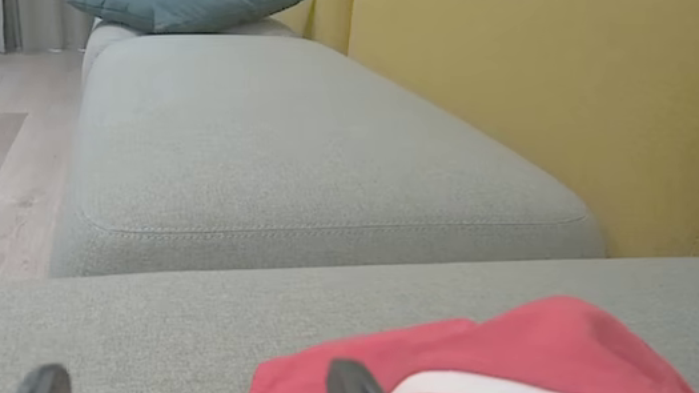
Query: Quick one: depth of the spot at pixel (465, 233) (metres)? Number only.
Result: 0.677
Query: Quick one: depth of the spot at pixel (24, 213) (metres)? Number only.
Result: 1.410
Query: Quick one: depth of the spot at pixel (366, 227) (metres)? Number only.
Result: 0.649
